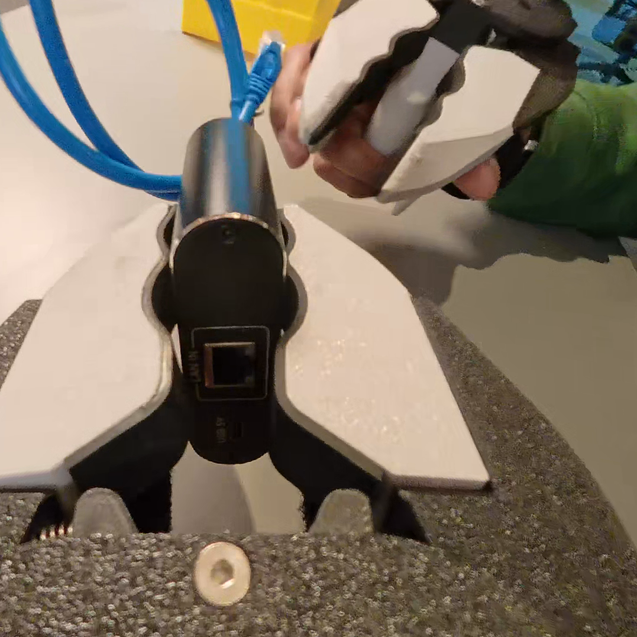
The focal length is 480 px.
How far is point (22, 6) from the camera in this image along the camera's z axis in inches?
14.80

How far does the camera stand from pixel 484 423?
0.079 m

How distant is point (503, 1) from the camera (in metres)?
0.196

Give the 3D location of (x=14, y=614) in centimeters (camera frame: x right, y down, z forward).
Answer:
(-3.0, 2.9, 4.6)

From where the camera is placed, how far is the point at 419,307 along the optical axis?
9.7cm

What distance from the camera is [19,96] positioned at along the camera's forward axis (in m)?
0.106

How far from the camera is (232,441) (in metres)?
0.111

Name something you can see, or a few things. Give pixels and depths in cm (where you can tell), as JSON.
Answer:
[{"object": "blue ethernet cord", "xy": [51, 51]}, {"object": "black switch", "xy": [229, 322], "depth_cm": 9.2}]

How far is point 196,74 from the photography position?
39.6cm

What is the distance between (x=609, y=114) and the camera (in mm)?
341
